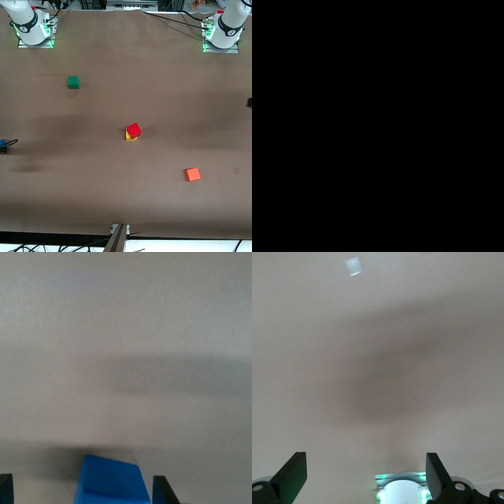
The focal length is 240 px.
Compared with the jaws, the blue block located at 108,501 is off to the right.
In gripper coordinates, the vertical delta from the gripper's pointing axis to the blue block located at 108,501 is 1.1 centimetres down.
